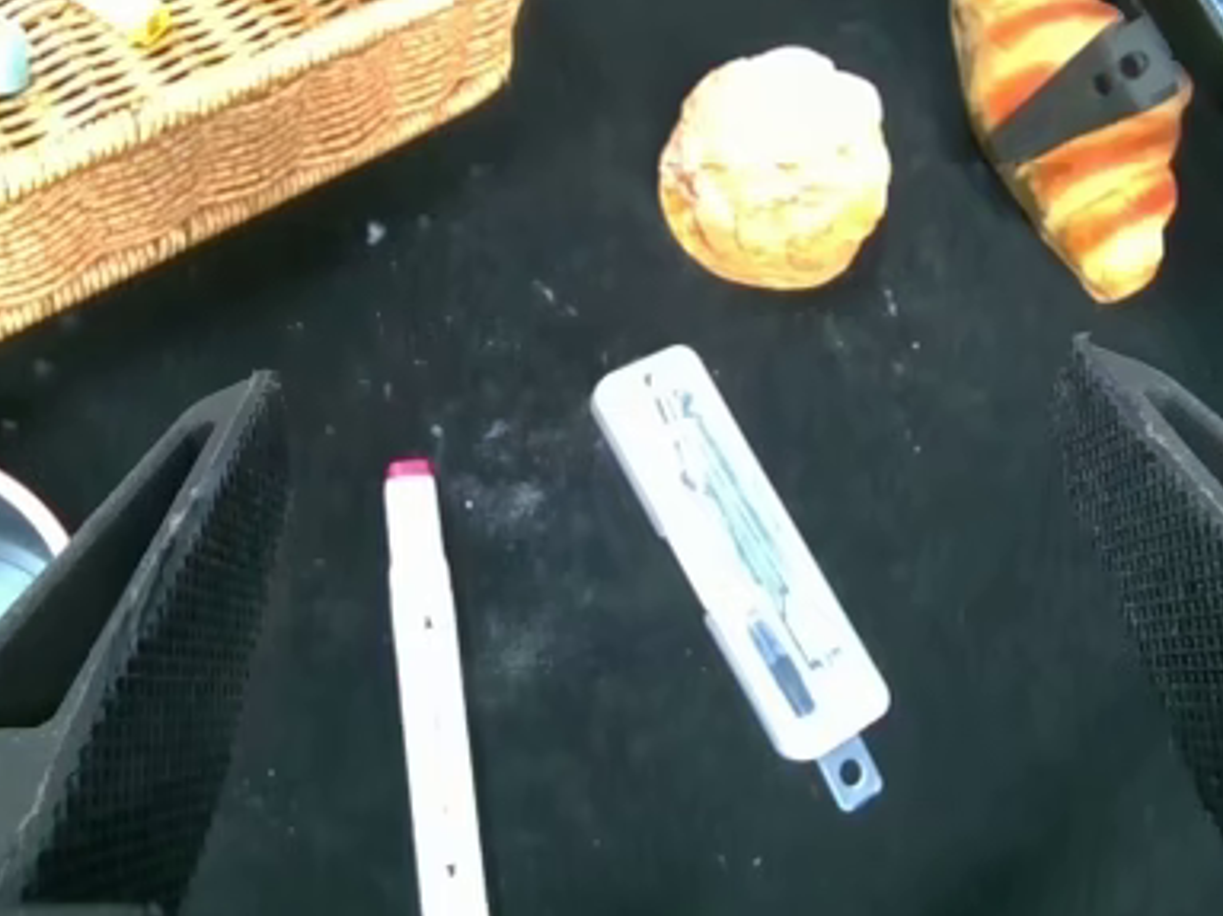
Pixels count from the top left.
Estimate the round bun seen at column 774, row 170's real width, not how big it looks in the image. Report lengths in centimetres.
7.3 cm
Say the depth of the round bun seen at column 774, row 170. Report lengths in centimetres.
31.3 cm
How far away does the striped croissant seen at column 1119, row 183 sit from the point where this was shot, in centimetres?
36.8 cm
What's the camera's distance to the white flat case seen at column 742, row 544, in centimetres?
30.5 cm
